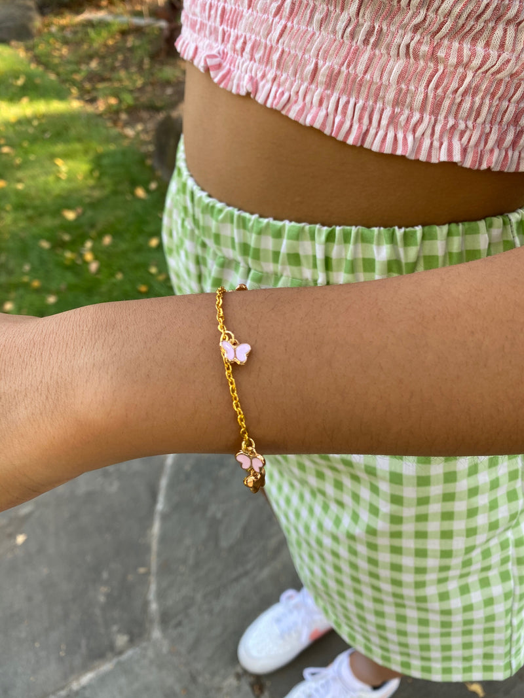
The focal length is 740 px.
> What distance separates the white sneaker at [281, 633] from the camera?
~100.6 centimeters
